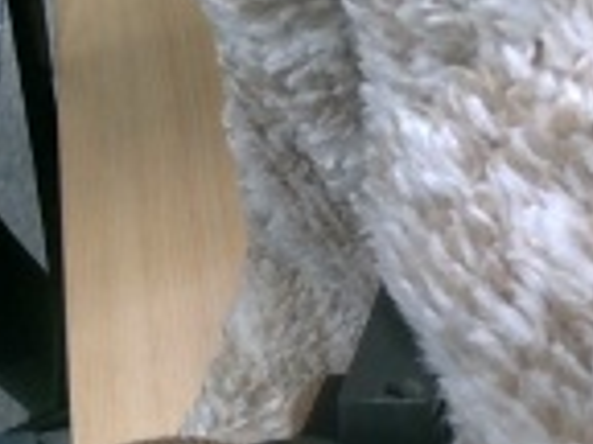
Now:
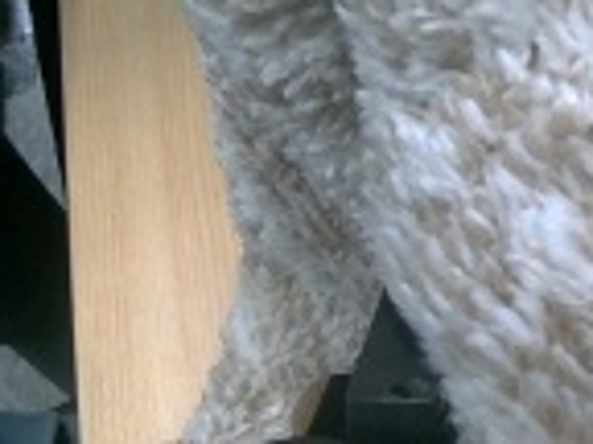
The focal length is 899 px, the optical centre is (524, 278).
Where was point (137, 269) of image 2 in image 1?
[112, 332]
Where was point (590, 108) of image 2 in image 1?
moved
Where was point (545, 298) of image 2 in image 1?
moved
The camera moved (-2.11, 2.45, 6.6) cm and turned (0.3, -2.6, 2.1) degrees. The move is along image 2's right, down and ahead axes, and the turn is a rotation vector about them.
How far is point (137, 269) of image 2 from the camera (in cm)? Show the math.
Same point in image 1: (112, 332)
Lens distortion: small
With the camera's turn undone = (112, 332) rotated by (-0.3, 2.6, -2.1) degrees = (163, 350)
Disparity in y = 350 - 269 = 81 px
Pixels from centre = 350 - 278 = 72 px
Depth = (focal length * move down - pixels from centre * move ahead) / disparity = (899 * 2.45 - 72 * 6.6) / 81 = (2202.55 - 475.2) / 81 = 1727.35 / 81 = 21.3 cm
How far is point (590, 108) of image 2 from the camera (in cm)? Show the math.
Same point in image 1: it moved, so can't triangulate
Estimated depth: about 7.2 cm
